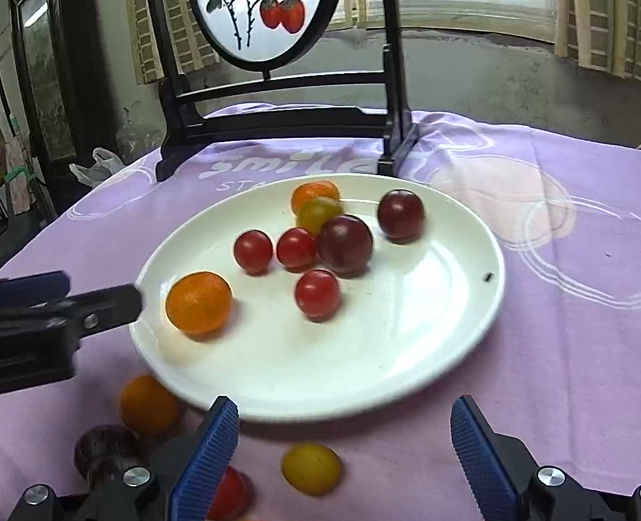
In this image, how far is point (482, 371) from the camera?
19.4 centimetres

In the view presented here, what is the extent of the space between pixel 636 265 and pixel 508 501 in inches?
10.84

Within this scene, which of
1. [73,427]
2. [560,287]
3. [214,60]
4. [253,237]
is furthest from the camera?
[214,60]

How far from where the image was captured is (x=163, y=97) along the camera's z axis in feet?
1.652

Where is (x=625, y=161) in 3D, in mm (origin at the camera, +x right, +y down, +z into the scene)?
(389, -145, 358)

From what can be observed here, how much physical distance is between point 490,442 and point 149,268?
25.9 centimetres

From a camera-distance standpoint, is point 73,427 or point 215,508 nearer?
point 215,508

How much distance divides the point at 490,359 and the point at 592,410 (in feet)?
0.231

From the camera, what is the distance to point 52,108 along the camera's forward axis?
1256mm

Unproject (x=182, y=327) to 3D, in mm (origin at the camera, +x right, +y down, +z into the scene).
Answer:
(-88, 41, 225)

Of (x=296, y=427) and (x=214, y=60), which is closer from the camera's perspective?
(x=296, y=427)

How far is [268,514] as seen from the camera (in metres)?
0.147

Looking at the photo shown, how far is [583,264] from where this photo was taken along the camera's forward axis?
0.785 feet

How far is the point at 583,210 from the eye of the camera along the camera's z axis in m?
0.292

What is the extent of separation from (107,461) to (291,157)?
41.1 cm

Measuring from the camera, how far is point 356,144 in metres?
0.474

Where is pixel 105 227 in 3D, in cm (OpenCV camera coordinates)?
(-26.9, -4.7, 41.5)

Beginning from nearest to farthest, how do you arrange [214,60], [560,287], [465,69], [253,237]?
1. [560,287]
2. [253,237]
3. [465,69]
4. [214,60]

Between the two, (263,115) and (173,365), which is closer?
(173,365)

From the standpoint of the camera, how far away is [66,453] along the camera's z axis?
18.2cm

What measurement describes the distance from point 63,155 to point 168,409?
1746mm

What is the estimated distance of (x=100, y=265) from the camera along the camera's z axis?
1.150 feet

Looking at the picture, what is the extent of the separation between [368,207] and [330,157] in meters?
0.155
